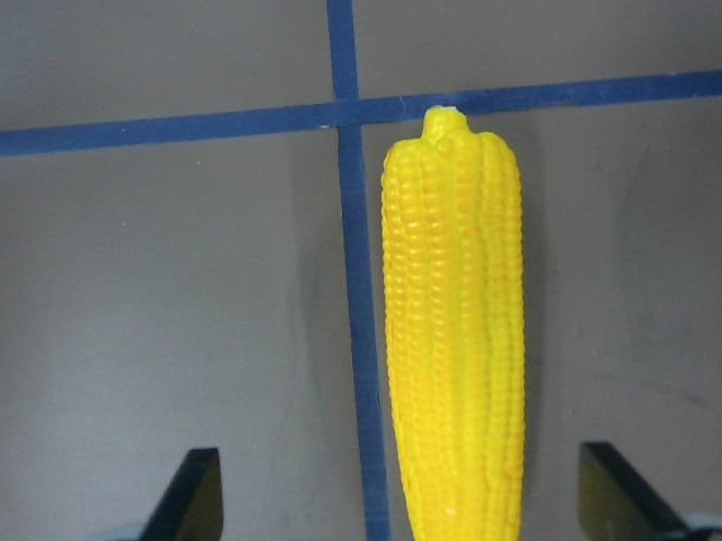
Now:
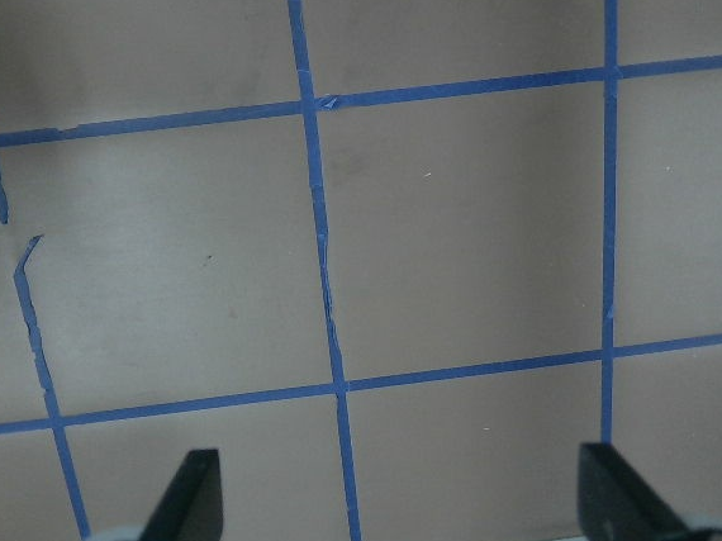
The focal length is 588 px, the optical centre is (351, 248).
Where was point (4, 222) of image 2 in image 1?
out of view
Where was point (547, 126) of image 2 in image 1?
out of view
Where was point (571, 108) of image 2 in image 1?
out of view
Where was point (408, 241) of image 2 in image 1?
out of view
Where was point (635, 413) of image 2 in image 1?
out of view
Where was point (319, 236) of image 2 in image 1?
out of view
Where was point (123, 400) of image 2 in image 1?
out of view
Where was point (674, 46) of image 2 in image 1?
out of view
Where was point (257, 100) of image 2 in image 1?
out of view
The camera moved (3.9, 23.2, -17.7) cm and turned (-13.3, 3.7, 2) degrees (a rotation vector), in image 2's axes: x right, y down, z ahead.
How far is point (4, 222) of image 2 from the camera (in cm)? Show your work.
Same point in image 1: out of view, so can't triangulate
Depth by eye ≈ 45.9 cm
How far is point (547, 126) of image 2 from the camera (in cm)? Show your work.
Same point in image 1: out of view, so can't triangulate
Depth by eye ≈ 46.7 cm
